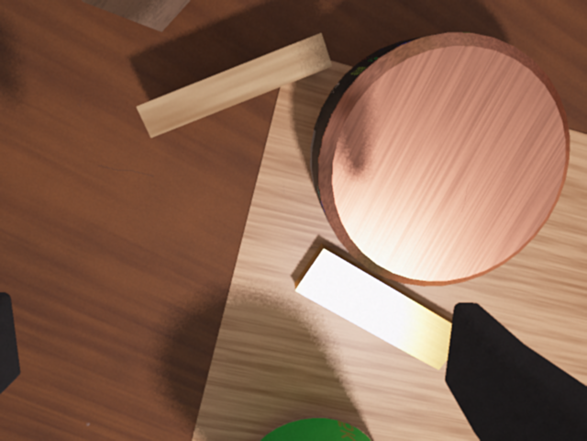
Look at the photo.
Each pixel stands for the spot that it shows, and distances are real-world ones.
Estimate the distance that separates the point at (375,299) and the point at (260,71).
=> 10.2 cm
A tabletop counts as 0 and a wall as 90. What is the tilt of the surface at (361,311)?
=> 0 degrees
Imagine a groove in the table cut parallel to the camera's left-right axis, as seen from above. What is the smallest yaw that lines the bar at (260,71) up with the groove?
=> 21 degrees
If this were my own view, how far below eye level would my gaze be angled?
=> 72 degrees
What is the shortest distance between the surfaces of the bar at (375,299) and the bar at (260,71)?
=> 6.5 cm
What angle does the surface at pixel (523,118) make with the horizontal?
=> 0 degrees
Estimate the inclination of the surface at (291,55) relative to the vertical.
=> 90 degrees
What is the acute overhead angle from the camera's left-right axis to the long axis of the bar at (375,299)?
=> 33 degrees
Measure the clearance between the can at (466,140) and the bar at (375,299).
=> 0.8 cm
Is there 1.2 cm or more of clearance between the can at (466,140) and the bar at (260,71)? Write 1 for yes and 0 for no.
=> 0
